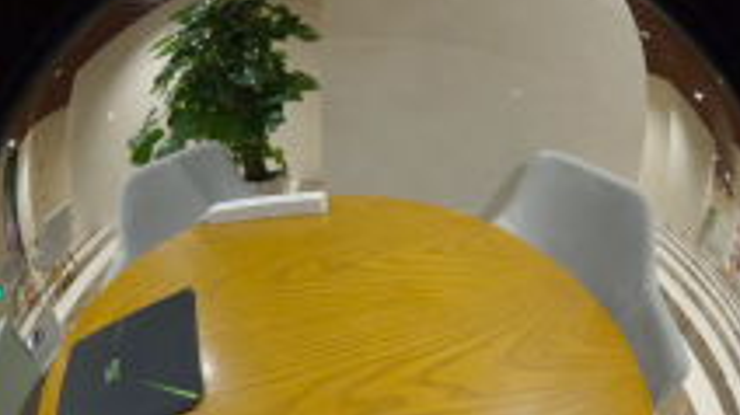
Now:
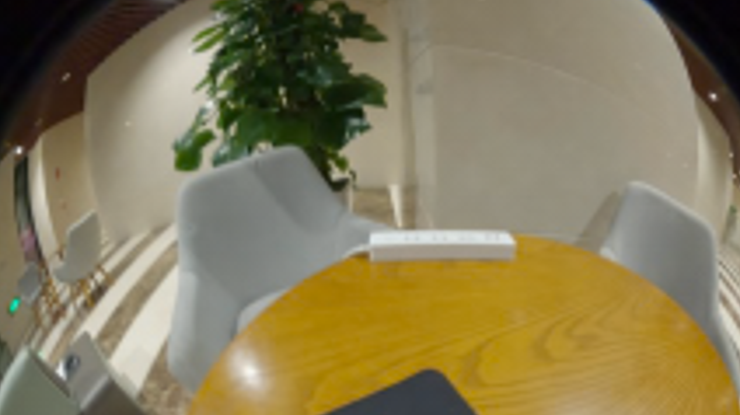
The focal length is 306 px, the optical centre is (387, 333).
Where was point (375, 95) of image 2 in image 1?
[293, 91]
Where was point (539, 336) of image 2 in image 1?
[290, 266]
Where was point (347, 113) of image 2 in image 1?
[269, 108]
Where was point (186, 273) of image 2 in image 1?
[119, 252]
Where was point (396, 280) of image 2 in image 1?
[215, 237]
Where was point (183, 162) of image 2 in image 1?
[136, 157]
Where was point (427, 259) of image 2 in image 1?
[249, 220]
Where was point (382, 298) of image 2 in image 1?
[197, 249]
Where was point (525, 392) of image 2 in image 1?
[242, 304]
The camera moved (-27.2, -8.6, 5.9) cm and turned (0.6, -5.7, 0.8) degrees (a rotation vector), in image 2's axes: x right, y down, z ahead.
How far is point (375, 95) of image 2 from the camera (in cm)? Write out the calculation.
Match in image 1: (293, 91)
Lens distortion: too large to triangulate
Estimated depth ≈ 93.9 cm
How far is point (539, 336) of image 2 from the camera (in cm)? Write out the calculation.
Match in image 1: (290, 266)
Lens distortion: too large to triangulate
Estimated depth ≈ 33.5 cm
